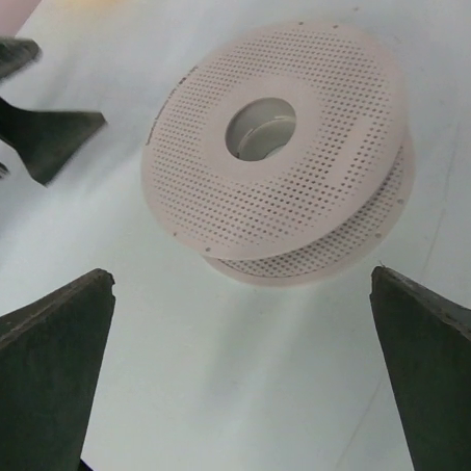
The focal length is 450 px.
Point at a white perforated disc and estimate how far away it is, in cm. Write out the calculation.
Location: (308, 76)
Edge pixels: (168, 230), (385, 49)
Size in pixels = sqrt((385 - 168)^2 + (230 - 49)^2) = 283 px
True size: about 19.2 cm
Depth = focal length * true size / size in pixels = 450 * 19.2 / 283 = 30.5 cm
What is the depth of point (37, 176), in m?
0.370
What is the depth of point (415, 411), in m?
0.112
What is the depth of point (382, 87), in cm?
28.6
